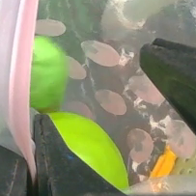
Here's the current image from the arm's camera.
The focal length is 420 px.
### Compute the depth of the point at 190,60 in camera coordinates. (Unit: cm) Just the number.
9.5

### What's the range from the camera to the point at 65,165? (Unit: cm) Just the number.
9.5

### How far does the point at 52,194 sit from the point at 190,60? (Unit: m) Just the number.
0.042

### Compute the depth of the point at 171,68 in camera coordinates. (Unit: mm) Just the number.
99

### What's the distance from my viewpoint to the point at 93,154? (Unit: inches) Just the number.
8.3

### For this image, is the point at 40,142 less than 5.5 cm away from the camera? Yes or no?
no

